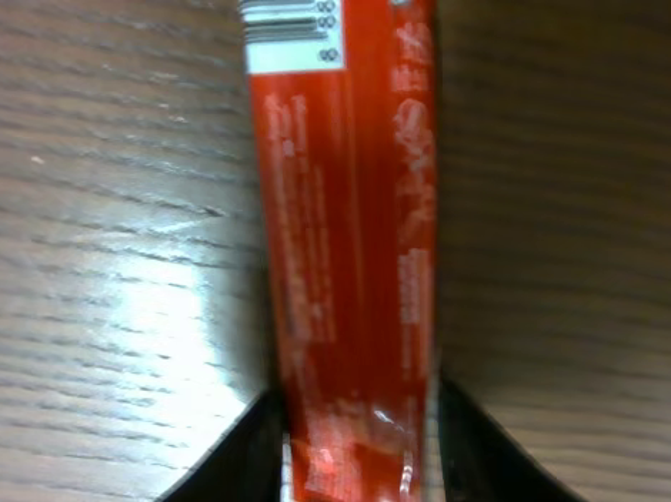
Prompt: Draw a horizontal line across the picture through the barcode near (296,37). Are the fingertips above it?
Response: No.

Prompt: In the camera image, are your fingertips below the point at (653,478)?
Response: No.

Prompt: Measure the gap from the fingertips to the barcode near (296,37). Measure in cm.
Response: The barcode near (296,37) is 7.2 cm away.

